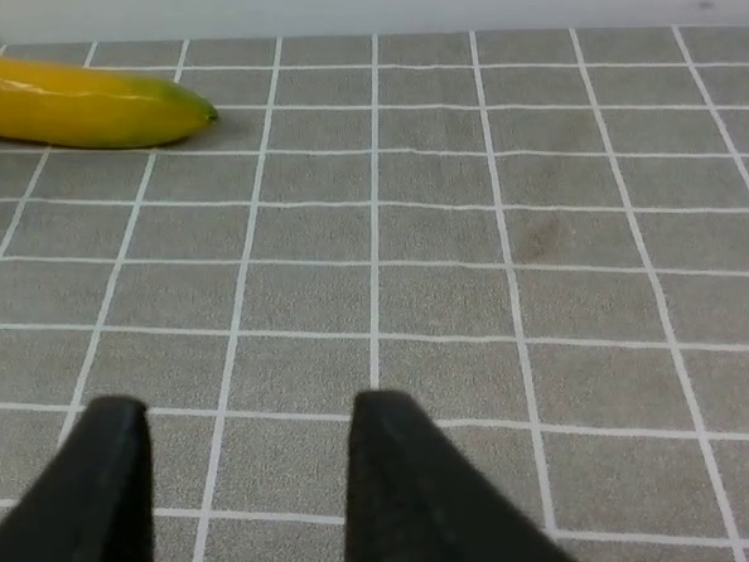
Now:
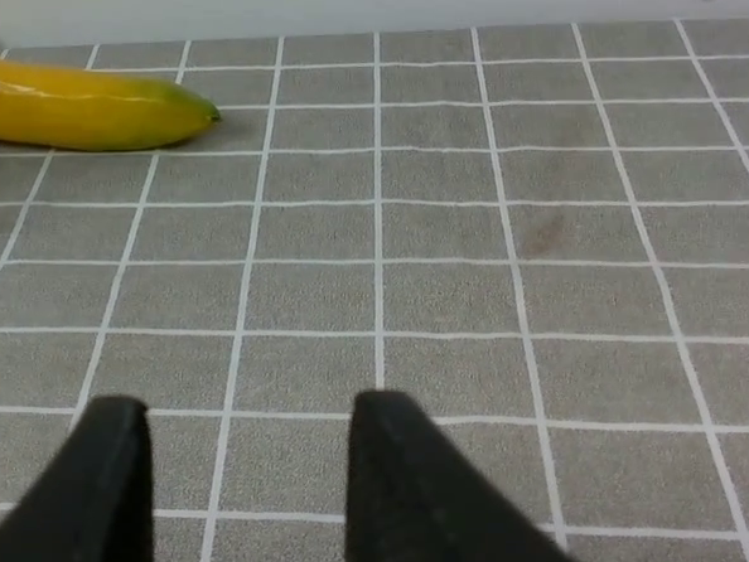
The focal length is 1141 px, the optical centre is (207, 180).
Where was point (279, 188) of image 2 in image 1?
[275, 188]
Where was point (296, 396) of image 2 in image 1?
[291, 397]
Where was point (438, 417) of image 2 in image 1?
[436, 419]
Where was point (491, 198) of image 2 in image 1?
[487, 202]
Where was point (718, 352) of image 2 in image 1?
[711, 359]
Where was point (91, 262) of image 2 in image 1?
[87, 260]
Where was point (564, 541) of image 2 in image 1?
[558, 544]
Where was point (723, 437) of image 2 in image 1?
[715, 444]
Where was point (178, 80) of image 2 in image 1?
[176, 78]
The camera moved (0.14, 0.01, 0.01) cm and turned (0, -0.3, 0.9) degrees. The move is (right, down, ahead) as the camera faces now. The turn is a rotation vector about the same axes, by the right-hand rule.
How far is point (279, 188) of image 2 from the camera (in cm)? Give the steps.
Match in image 1: (275, 188)
Lens distortion: small
Without the rotation = (275, 188) rotated by (0, 0.3, -0.9) degrees = (281, 187)
Shift in x = 281 − 279 = 2 px, too small to triangulate
Depth ≈ 45.6 cm
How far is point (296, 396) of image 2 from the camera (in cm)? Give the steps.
Match in image 1: (291, 397)
Lens distortion: small
Without the rotation = (291, 397) rotated by (0, 0.3, -0.9) degrees = (300, 396)
Shift in x = 300 − 296 = 4 px, too small to triangulate
Depth ≈ 35.2 cm
